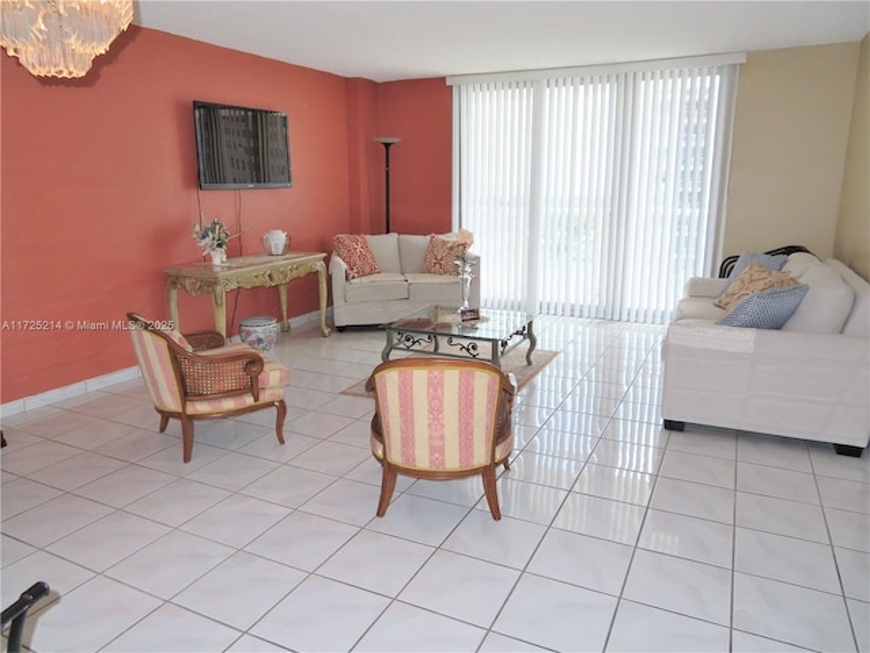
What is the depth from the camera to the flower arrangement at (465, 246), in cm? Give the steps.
Edge pixels: (464, 228), (465, 259)
Actual span across the line of sight ≈ 27.9 cm
Span in the image = √((465 − 464)² + (259 − 228)²) = 31 px
Focal length ≈ 630 px
Depth = focal length × actual span / span in the image = 630 × 27.9 / 31 = 567.0 cm
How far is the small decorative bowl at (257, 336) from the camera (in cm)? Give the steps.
Edge pixels: (239, 333), (278, 333)
Actual span across the line of sight ≈ 33.8 cm
Span in the image = 278 − 239 = 39 px
Depth = focal length × actual span / span in the image = 630 × 33.8 / 39 = 546.0 cm
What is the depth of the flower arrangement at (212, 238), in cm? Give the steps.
Edge pixels: (195, 241), (228, 231)
Actual span across the line of sight ≈ 27.5 cm
Span in the image = √((228 − 195)² + (241 − 231)²) = 34 px
Depth = focal length × actual span / span in the image = 630 × 27.5 / 34 = 509.6 cm
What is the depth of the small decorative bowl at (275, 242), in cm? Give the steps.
Edge pixels: (275, 229), (275, 255)
Actual span across the line of sight ≈ 24.3 cm
Span in the image = 255 − 229 = 26 px
Depth = focal length × actual span / span in the image = 630 × 24.3 / 26 = 588.8 cm
